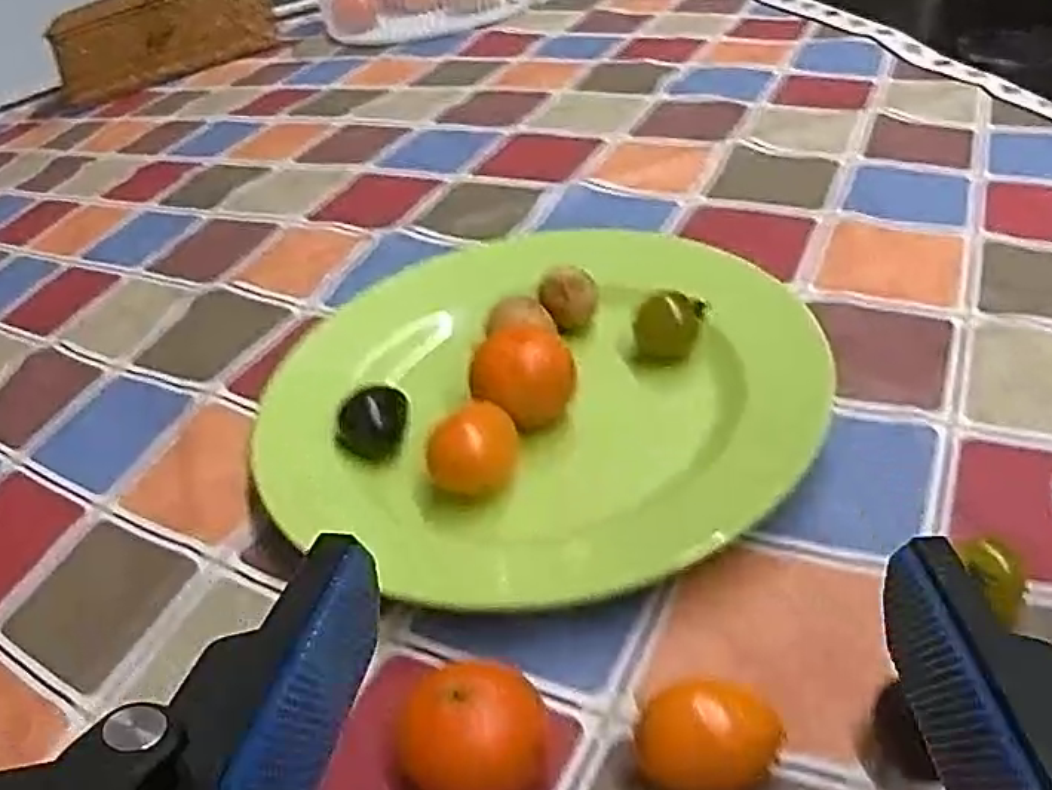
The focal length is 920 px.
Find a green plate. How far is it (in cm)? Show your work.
Position in the image: (661, 461)
Edge pixels: (256, 482), (831, 360)
Span in pixels = √((831 − 256)² + (482 − 360)²) = 588 px
Real span ≈ 21.3 cm
Depth = focal length × real span / span in pixels = 920 × 21.3 / 588 = 33.3 cm
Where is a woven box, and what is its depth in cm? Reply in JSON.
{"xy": [199, 18], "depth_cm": 85.9}
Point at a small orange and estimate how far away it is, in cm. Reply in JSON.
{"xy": [472, 735], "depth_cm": 20.4}
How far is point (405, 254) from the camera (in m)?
0.47
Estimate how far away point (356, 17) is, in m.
0.84
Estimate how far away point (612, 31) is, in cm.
80.0
